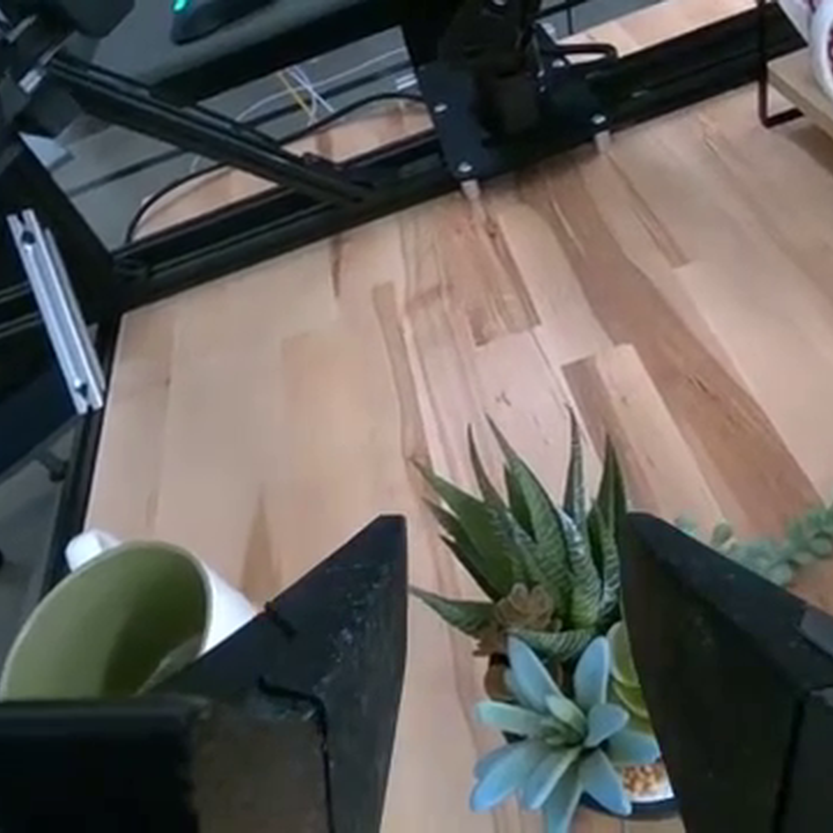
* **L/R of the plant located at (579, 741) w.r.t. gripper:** right
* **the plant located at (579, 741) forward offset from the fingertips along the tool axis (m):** 0.08
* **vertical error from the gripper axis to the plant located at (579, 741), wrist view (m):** 0.12 down
